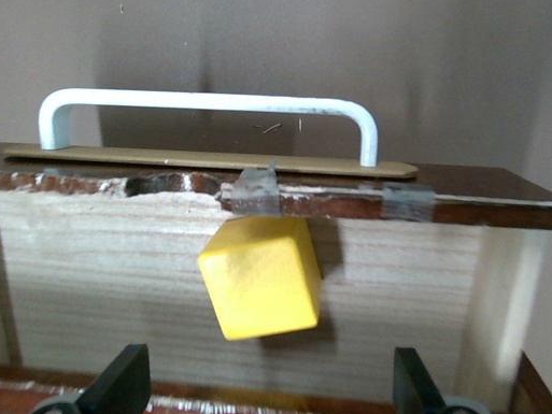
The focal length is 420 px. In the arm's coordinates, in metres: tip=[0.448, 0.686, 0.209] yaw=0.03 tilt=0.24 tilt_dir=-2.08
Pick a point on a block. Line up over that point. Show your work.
Block: at (259, 276)
Where the gripper would land: (290, 300)
Offset right in the image ≈ -0.015 m
Offset up in the image ≈ 0.012 m
Image right, in the arm's axes = (cos(yaw), sin(yaw)) = (cos(0.03), sin(0.03)) = (1.000, 0.030)
Image up, in the arm's axes = (-sin(yaw), cos(yaw)) = (-0.030, 1.000)
Move = offset right × image right + offset up × image up = -0.015 × (1.000, 0.030) + 0.012 × (-0.030, 1.000) = (-0.015, 0.012) m
Target = tip + move = (0.448, 0.686) + (-0.015, 0.012) = (0.433, 0.698) m
Distance to move = √((-0.015)² + 0.012²) = 0.019 m
Lined up already (within 0.02 m)? 0.019 < 0.02, so yes
